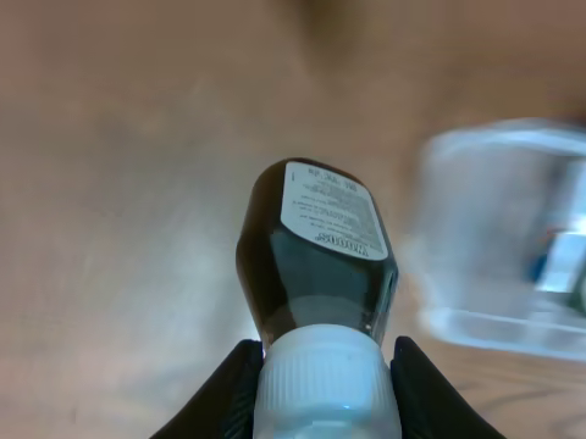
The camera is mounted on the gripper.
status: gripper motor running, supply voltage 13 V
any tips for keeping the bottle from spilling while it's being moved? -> keep the cap shut and grip firmly
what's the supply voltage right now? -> the supply voltage is 13 V.
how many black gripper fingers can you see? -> two
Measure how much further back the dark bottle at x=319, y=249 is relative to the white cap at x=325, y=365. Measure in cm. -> The dark bottle at x=319, y=249 is 2.7 cm farther back.
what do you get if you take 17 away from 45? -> 45 minus 17 is 28.
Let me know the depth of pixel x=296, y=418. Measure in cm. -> That's 7.0 cm.
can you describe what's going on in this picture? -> a dark bottle with a white cap and a printed label is at the gripper, with its cap end toward the camera. behind it is a blurry brown wood-look surface. a clear plastic container with a few hard-to-make-out things in it sits off to the right.
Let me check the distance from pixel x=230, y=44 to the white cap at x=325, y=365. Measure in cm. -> Looks like 26.8 cm.
